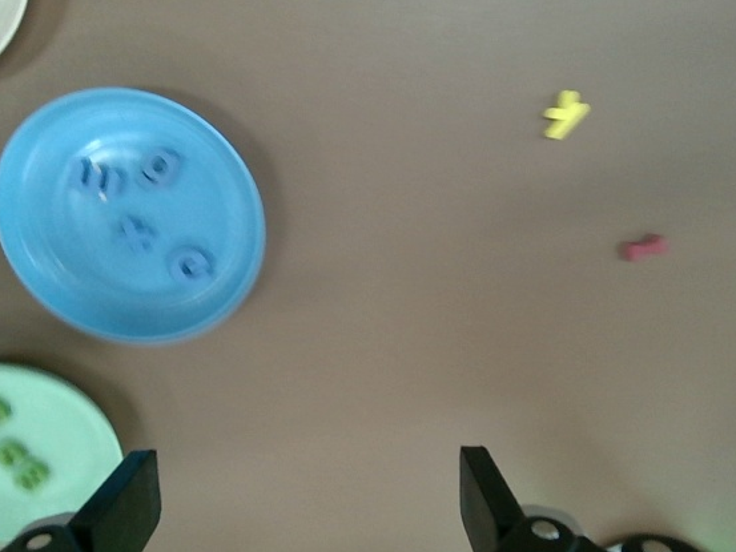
Operator question: how far should I jog the arm left/right and up/down to center on the blue plate at pixel (x=129, y=214)? [centimeters] 15.6 to the left, 7.5 up
Still short of the blue plate at pixel (x=129, y=214) after the jaws advance 47 cm straight ahead? (Y/N) N
